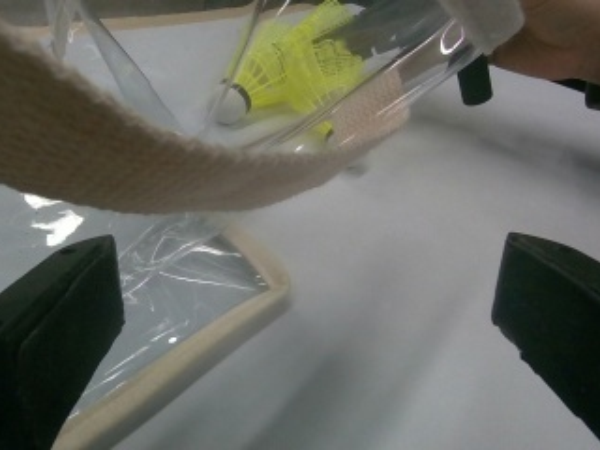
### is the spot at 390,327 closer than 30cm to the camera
Yes.

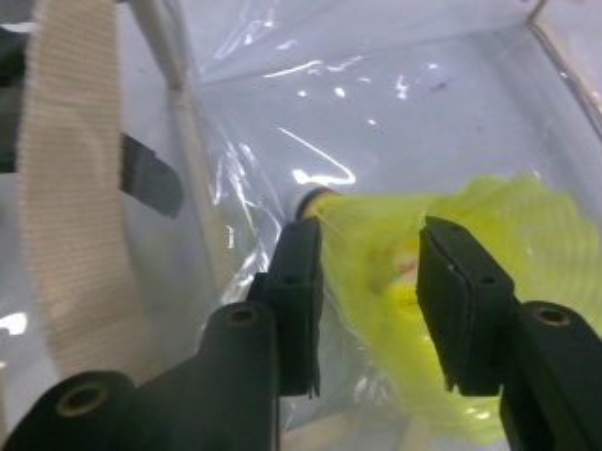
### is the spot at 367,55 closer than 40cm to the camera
Yes.

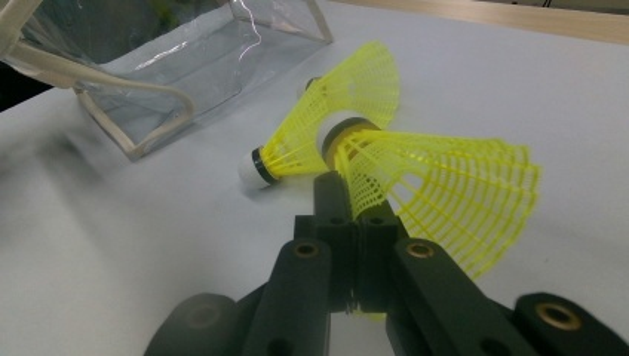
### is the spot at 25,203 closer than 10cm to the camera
No.

